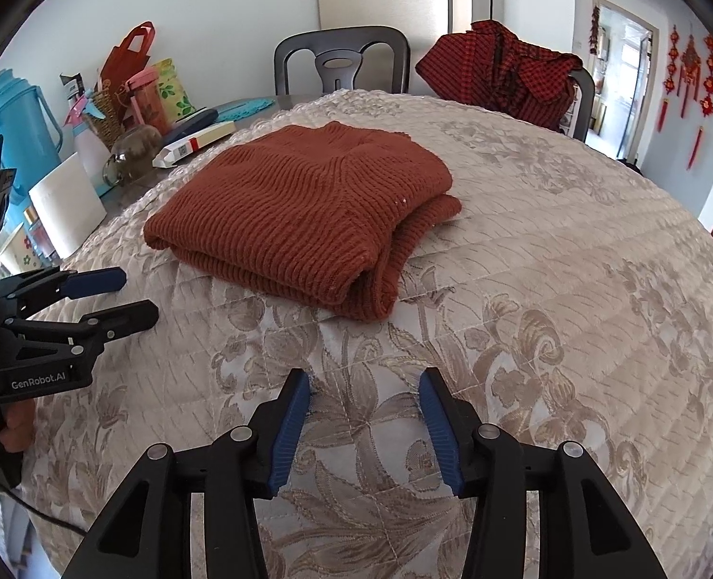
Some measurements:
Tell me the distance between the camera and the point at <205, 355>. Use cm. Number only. 14
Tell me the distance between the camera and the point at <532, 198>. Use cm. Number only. 23
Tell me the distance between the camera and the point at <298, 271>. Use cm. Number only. 13
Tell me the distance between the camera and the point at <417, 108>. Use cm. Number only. 43
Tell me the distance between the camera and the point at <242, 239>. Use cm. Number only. 14
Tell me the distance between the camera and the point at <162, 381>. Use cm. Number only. 13
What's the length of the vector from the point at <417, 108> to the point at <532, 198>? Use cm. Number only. 31
